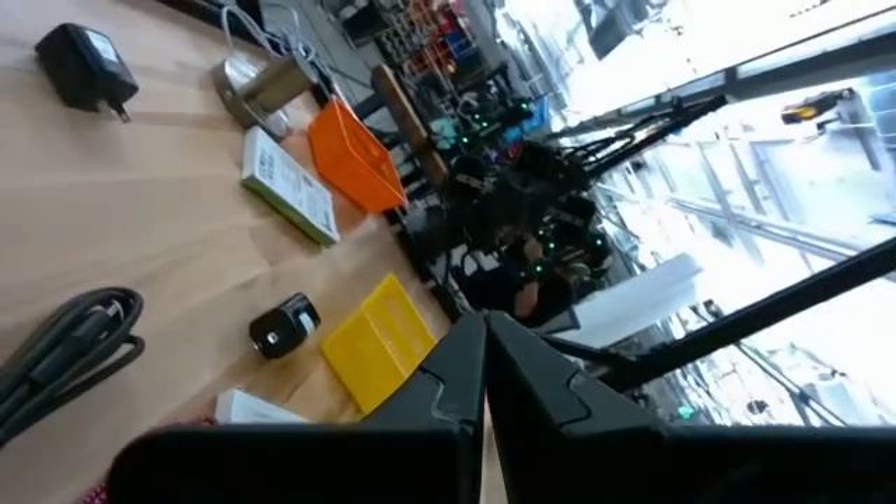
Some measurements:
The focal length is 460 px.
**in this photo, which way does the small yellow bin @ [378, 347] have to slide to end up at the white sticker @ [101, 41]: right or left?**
left

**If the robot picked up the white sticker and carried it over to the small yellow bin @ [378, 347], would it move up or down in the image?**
down

